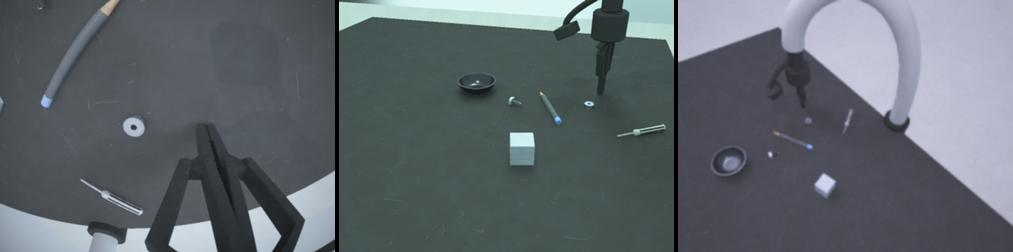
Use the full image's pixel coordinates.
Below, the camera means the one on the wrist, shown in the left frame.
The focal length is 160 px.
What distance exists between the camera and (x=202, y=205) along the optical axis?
223 millimetres

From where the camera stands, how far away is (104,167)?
0.617 ft

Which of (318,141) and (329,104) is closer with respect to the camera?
(329,104)

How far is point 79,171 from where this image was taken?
0.646 feet

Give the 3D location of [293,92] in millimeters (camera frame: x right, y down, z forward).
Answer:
(131, -34, 129)

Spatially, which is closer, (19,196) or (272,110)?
(272,110)

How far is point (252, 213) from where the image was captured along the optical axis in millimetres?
1992

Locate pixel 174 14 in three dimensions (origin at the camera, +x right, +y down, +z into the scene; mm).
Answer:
(5, -86, 103)

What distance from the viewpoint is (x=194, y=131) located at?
6.13 inches

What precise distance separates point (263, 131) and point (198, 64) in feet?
0.33

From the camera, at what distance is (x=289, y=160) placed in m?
0.18

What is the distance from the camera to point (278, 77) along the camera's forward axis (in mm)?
123

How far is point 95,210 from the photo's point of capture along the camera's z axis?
0.823ft

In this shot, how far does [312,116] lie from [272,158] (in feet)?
0.24

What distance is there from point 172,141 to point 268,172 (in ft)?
0.48

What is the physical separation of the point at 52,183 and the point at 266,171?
0.34 metres

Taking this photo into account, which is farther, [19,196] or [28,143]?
[19,196]
